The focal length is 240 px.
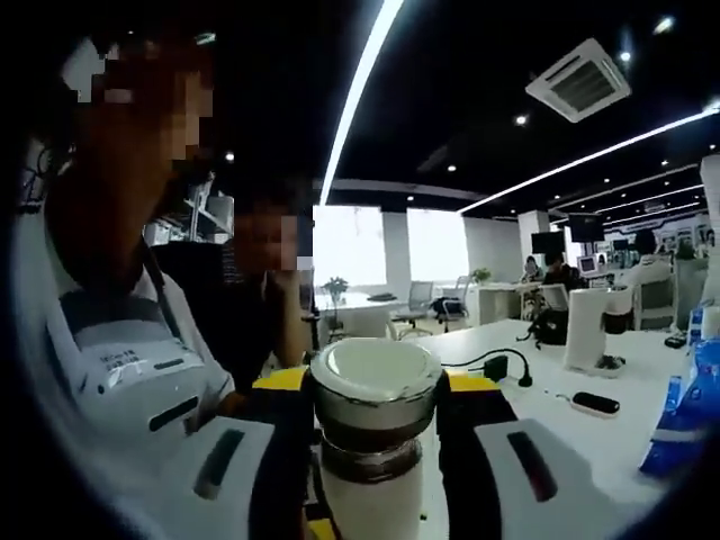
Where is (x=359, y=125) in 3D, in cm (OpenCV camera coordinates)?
(-18.8, -189.5, 285.5)

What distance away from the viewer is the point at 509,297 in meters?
3.571

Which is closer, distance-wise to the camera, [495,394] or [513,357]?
[495,394]

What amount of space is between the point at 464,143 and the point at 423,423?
3.892 meters

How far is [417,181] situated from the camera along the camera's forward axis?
4.597 meters

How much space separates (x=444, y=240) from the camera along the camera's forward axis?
562.1 cm

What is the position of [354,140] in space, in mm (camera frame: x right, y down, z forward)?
(-272, -1848, 3199)

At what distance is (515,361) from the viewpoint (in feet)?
1.949

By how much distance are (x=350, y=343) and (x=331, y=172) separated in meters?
3.842

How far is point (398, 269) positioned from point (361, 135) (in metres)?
3.059

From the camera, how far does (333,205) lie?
5.179 metres

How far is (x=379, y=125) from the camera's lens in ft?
9.385

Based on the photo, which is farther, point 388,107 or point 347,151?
point 347,151

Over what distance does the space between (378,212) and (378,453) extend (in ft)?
17.999

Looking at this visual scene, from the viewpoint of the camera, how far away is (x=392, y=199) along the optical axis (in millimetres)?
5491

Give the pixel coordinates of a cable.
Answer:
(525,365)

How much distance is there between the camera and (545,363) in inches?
20.41

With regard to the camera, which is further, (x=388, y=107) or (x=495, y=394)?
(x=388, y=107)
